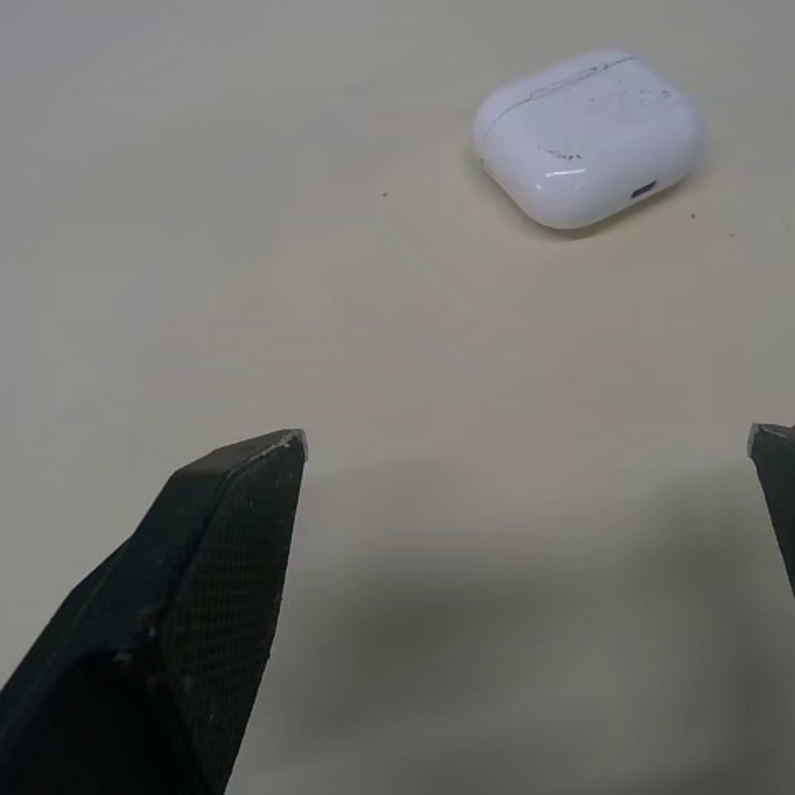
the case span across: 4.9 centimetres.
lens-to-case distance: 15.1 centimetres.
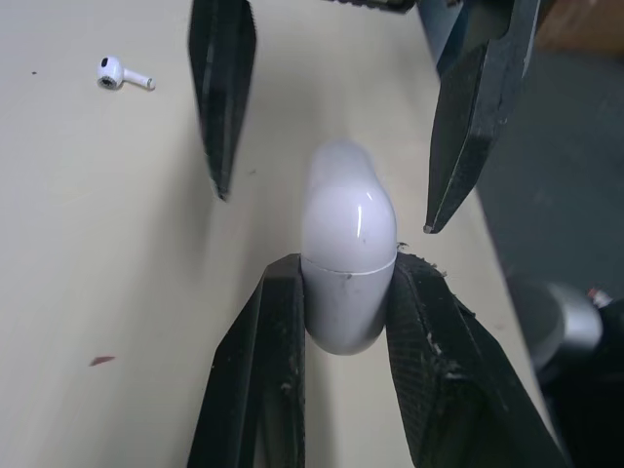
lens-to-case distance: 7.4 centimetres.
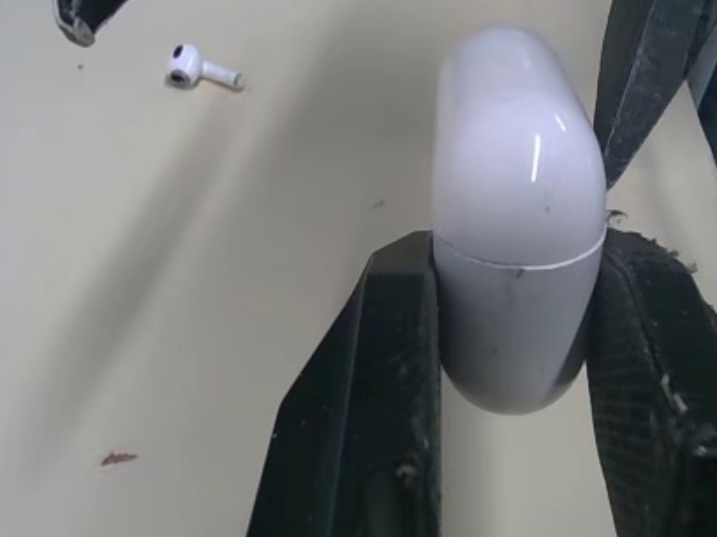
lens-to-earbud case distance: 7.5 centimetres.
